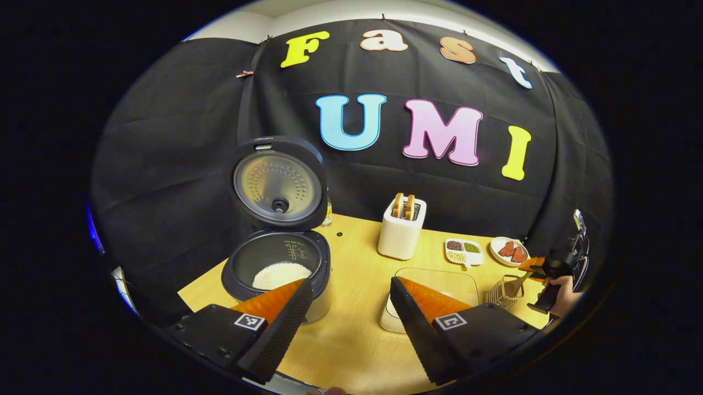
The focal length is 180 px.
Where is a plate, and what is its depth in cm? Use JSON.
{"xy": [494, 248], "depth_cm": 50.1}
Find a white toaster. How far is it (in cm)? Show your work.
Location: (402, 230)
Edge pixels: (382, 221), (420, 232)
Apparent size = sqrt((420 - 382)^2 + (232 - 221)^2) = 40 px
Actual size ≈ 12.1 cm
Depth = focal length * actual size / apparent size = 180 * 12.1 / 40 = 54.5 cm
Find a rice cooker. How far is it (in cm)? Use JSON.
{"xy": [274, 258], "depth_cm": 43.3}
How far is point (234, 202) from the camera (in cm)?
37.3
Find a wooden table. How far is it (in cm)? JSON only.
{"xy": [351, 328], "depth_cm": 30.3}
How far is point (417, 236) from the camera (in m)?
0.50
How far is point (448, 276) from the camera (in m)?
0.41
